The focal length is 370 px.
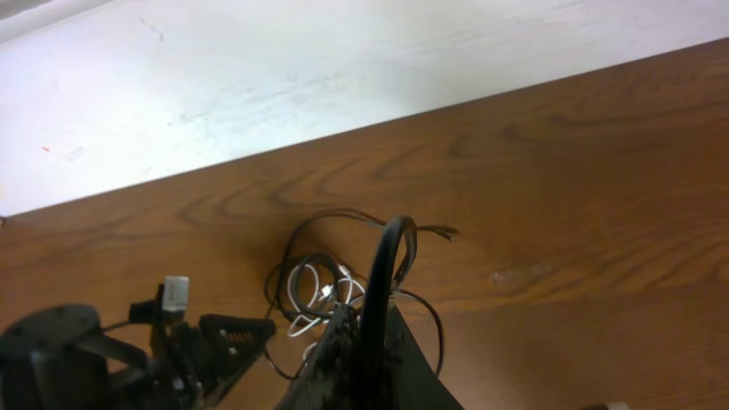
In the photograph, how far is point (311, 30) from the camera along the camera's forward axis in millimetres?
489

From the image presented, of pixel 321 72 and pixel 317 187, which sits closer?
pixel 321 72

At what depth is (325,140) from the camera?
704 mm

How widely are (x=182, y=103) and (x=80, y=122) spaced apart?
18.3 centimetres

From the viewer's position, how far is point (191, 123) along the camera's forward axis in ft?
2.083

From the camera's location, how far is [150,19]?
451 mm

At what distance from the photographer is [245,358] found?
0.356m

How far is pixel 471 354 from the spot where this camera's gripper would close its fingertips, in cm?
46.3

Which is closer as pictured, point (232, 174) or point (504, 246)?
point (504, 246)

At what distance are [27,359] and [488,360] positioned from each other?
47.4cm

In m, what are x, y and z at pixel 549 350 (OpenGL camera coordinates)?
(0.244, -0.191, -0.476)

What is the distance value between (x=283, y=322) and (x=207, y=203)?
29.2 centimetres

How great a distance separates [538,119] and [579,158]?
0.305 ft

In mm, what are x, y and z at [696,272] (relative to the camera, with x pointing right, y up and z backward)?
(425, -88, -463)

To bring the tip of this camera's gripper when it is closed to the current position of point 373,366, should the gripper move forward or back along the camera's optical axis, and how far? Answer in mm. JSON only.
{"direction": "back", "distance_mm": 19}

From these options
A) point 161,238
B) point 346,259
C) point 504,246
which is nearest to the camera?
point 504,246

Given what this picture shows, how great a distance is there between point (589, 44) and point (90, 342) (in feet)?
2.323

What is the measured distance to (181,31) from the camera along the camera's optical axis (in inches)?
18.49

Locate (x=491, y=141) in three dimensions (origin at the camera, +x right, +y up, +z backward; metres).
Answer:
(0.215, 0.102, -0.610)

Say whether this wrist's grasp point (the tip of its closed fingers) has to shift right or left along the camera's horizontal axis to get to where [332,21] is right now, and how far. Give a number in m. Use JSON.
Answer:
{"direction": "left", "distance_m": 0.038}

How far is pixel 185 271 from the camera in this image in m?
0.678

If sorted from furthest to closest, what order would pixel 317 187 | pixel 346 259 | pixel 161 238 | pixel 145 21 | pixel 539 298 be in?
pixel 161 238 → pixel 317 187 → pixel 346 259 → pixel 539 298 → pixel 145 21

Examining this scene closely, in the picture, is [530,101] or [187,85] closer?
[187,85]

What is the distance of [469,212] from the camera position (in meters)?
0.574

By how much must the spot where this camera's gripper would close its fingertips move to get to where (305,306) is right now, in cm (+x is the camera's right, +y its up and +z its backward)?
(-8.7, -12.9, -48.9)

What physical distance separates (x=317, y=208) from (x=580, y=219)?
411 millimetres

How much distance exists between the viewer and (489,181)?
0.585 meters
